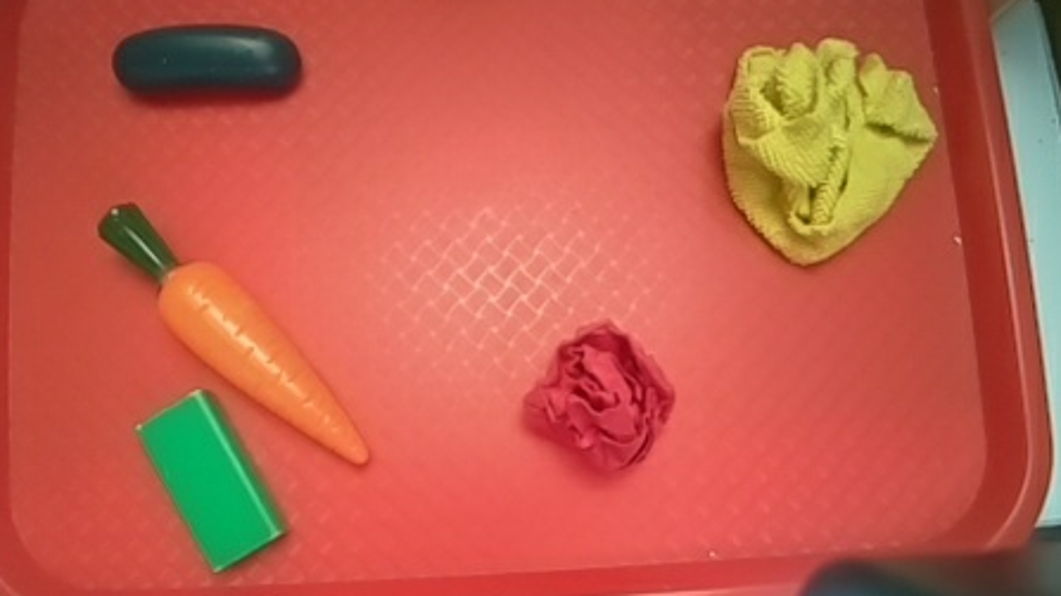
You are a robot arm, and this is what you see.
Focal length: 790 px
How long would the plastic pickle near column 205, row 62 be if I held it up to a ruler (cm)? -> I make the plastic pickle near column 205, row 62 about 7cm.
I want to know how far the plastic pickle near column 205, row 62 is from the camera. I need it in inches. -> Roughly 11in.
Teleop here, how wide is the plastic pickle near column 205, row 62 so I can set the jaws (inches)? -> I'd say 1in.
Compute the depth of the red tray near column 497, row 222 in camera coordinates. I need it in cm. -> Maybe 30cm.
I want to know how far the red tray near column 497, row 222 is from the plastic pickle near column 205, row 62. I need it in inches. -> The distance is about 5in.
